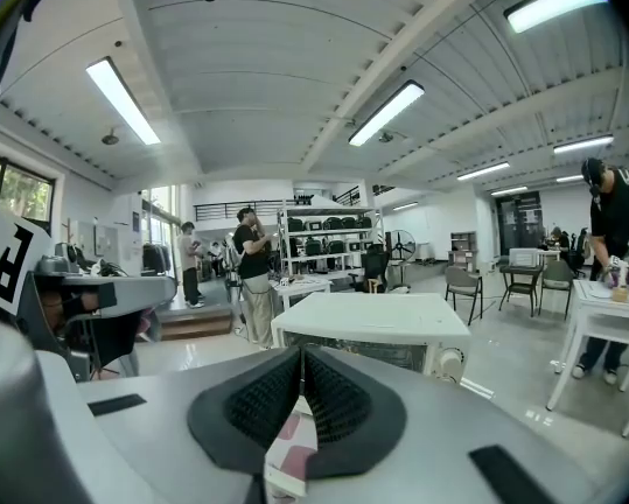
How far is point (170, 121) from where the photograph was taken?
1.306 m

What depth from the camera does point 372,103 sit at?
70.18 inches

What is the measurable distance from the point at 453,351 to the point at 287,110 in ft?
8.427

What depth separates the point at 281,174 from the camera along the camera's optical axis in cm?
320.6

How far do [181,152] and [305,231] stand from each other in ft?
7.751

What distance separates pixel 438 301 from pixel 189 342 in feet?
9.026

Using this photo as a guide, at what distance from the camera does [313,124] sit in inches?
86.04

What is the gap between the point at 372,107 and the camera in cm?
187.4

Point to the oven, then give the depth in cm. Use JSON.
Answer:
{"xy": [381, 316], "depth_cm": 36.4}

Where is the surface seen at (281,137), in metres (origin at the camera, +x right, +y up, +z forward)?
(-0.478, 1.756, 2.377)

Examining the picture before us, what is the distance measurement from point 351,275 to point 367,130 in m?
2.191

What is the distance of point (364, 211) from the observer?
350.9 centimetres

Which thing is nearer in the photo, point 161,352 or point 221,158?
point 161,352

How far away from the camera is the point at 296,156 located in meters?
3.056

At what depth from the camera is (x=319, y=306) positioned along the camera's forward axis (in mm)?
478

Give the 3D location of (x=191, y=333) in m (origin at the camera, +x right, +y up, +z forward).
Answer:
(-1.762, -1.166, 2.047)

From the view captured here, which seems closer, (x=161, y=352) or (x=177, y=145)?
(x=161, y=352)

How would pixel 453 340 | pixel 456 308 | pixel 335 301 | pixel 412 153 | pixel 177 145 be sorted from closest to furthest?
pixel 453 340 < pixel 335 301 < pixel 177 145 < pixel 456 308 < pixel 412 153

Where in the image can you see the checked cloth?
(293, 449)
